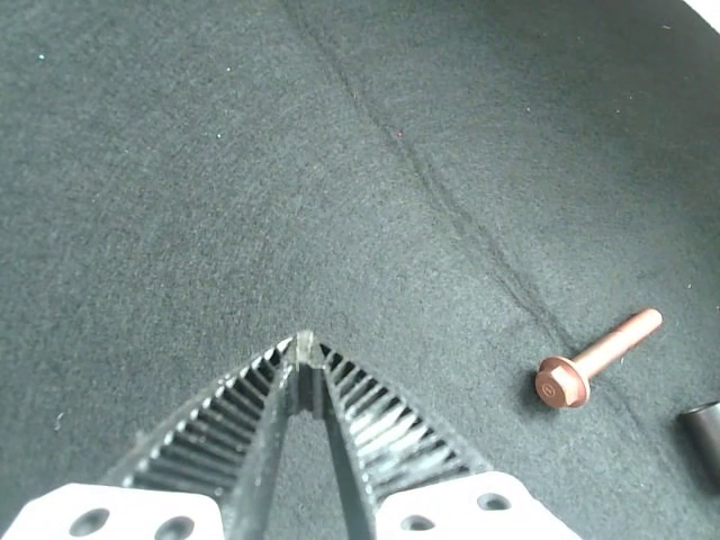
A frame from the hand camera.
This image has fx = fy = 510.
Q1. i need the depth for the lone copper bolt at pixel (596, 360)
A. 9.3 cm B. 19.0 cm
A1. B

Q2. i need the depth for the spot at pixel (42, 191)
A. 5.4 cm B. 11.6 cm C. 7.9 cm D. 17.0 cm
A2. D

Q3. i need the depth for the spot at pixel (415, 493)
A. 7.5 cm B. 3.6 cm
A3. A

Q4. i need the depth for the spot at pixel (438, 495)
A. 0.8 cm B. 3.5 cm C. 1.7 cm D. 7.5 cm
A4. D

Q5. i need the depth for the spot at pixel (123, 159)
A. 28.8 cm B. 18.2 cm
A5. B

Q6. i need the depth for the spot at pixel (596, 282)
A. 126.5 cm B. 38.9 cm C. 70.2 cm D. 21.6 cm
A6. D

